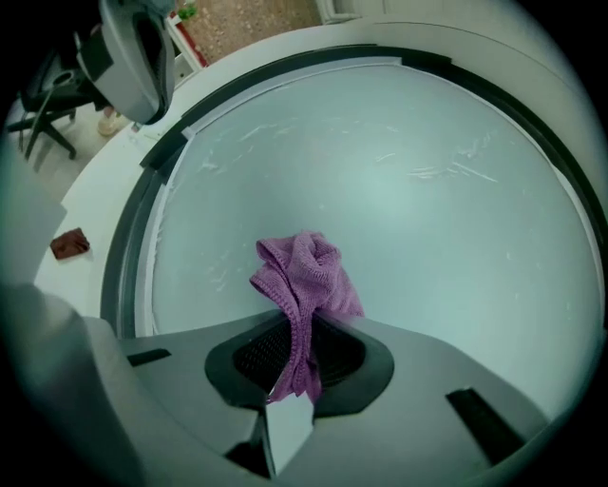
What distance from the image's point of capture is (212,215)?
8.73 inches

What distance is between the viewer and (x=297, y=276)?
0.10m

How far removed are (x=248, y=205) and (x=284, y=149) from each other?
0.12 m

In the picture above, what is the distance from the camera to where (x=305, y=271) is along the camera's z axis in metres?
0.10

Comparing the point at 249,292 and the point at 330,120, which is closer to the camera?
the point at 249,292

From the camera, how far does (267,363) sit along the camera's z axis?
2.65 inches

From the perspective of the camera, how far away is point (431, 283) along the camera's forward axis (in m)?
0.10

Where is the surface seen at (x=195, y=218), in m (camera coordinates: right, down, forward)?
(-0.211, -0.042, 0.238)

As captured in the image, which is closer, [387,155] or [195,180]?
[387,155]

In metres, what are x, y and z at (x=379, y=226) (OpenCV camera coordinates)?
(0.077, -0.014, 0.137)

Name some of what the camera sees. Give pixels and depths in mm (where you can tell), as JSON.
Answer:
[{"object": "glass", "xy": [427, 220]}, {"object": "cloth", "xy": [305, 276], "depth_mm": 102}]

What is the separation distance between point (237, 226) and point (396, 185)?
213 mm

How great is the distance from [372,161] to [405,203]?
7.6cm

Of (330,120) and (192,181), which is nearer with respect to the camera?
(330,120)

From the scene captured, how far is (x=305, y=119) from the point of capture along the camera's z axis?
0.862ft

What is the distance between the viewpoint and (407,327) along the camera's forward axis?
0.10m

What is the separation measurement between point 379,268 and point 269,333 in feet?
0.35

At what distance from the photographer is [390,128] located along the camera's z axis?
187 mm
